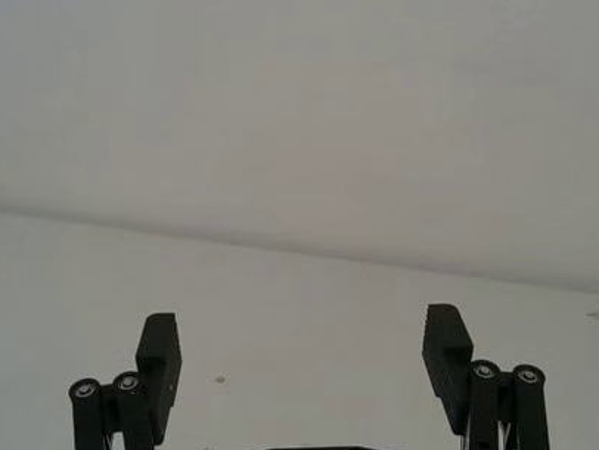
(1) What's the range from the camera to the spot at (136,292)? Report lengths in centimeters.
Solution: Depth: 42 centimeters.
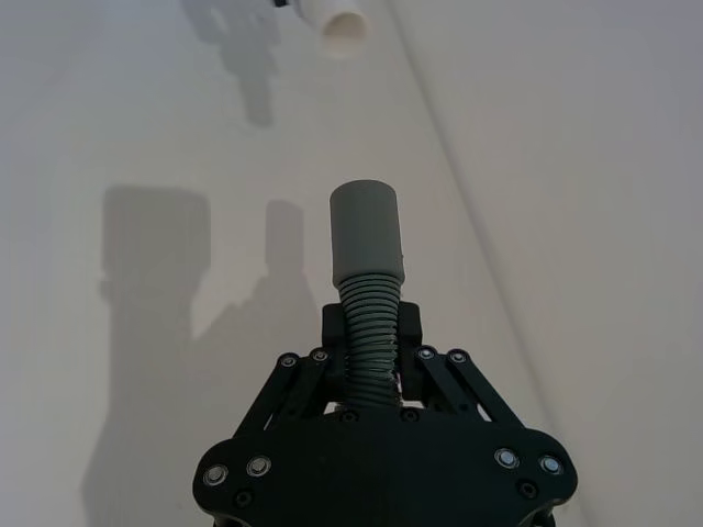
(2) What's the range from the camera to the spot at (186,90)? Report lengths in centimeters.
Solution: Depth: 28 centimeters.
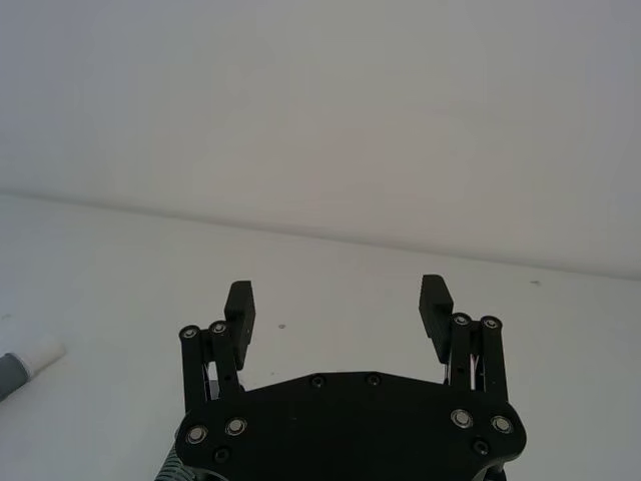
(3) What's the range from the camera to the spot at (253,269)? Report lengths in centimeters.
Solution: Depth: 42 centimeters.
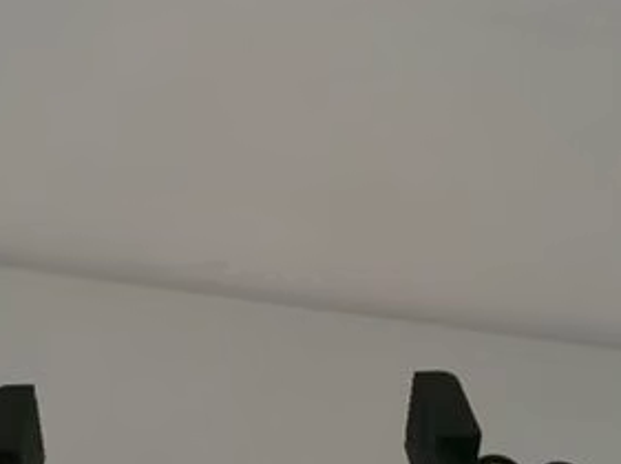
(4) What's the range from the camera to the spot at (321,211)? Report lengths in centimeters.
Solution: Depth: 47 centimeters.
